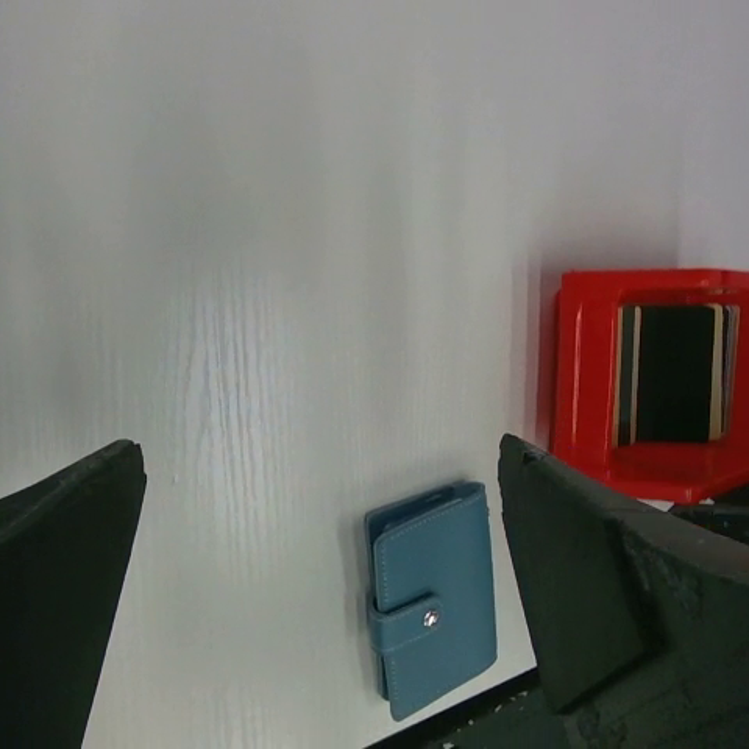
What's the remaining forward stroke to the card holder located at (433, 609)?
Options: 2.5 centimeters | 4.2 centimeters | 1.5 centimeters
2.5 centimeters
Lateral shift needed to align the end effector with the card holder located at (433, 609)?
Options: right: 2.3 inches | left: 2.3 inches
right: 2.3 inches
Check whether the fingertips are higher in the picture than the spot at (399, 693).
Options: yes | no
yes
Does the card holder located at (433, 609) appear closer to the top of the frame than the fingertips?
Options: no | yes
no
